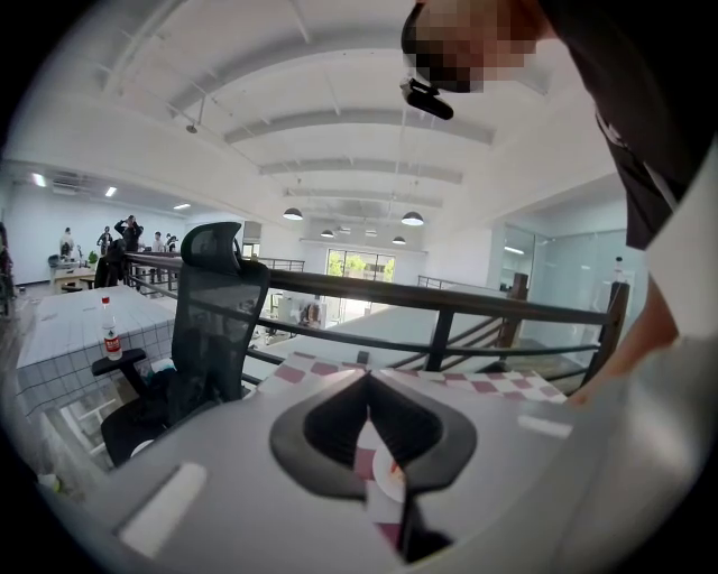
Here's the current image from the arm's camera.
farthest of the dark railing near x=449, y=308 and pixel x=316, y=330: pixel x=316, y=330
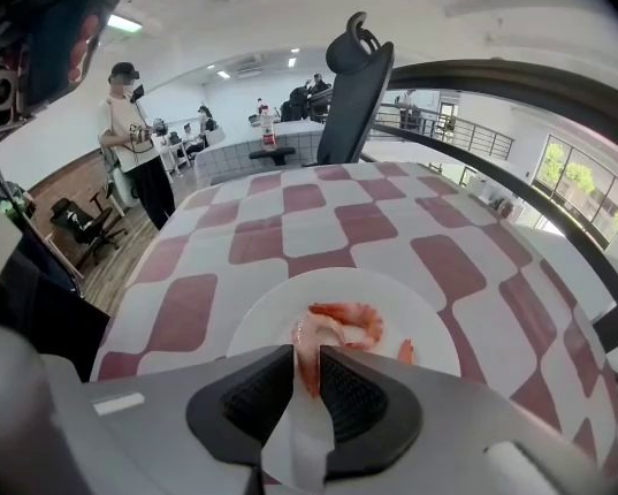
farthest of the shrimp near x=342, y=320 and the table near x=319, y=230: table
